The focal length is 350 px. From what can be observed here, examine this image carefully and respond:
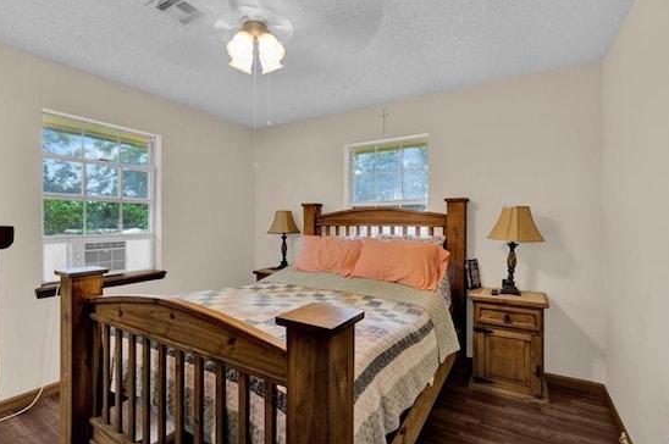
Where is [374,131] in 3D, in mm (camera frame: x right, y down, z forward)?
(394, -921, 3530)

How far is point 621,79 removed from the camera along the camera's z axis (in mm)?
2133

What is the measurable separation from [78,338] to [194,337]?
0.81 m

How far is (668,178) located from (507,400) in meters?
1.72

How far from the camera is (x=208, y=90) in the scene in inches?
121

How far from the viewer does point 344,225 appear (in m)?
3.56

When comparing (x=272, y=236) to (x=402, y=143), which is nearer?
(x=402, y=143)

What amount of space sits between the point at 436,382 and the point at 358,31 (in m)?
2.18

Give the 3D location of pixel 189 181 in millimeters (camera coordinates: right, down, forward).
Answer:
(-1475, -419, 3519)

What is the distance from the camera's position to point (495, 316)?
2600 millimetres

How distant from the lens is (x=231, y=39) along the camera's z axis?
197 centimetres

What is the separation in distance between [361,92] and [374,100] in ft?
0.88

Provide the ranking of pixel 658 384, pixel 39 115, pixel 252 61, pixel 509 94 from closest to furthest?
pixel 658 384 → pixel 252 61 → pixel 39 115 → pixel 509 94

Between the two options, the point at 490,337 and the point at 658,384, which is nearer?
the point at 658,384

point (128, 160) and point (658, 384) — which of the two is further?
point (128, 160)

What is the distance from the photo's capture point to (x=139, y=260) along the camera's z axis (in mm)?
3189

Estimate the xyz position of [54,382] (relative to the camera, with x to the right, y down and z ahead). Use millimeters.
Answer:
(-2034, 1161, 2509)

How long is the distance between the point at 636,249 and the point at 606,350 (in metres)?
1.06

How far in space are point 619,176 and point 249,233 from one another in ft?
11.5

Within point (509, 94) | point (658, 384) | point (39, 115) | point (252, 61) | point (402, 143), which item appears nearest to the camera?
point (658, 384)

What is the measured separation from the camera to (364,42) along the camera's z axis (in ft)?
7.39

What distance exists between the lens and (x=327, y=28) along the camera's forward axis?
6.82 feet

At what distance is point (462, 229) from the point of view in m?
2.97
